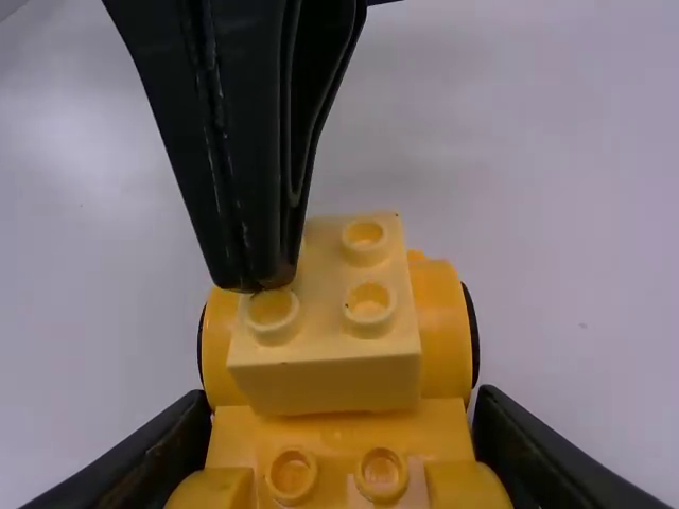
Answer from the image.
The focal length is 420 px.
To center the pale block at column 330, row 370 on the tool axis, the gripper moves 0.2 cm to the left and 2.4 cm up.
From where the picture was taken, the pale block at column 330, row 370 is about 7.2 cm away.
